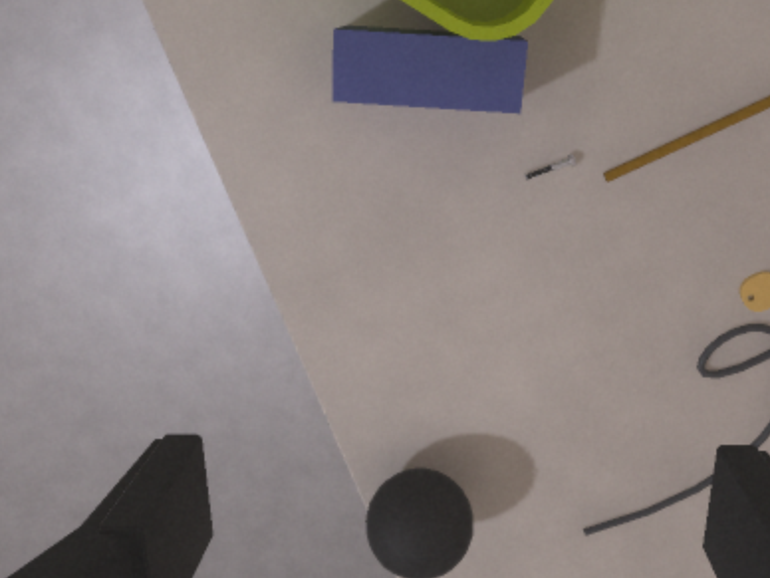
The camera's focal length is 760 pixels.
Along the tool axis, the block sits beyond the tool tip by 23 cm.
The fingertips would draw even with the bolt after a forward move of 28 cm.
Only counting the approach direction, the ball is forward of the fingertip plane by 23 cm.
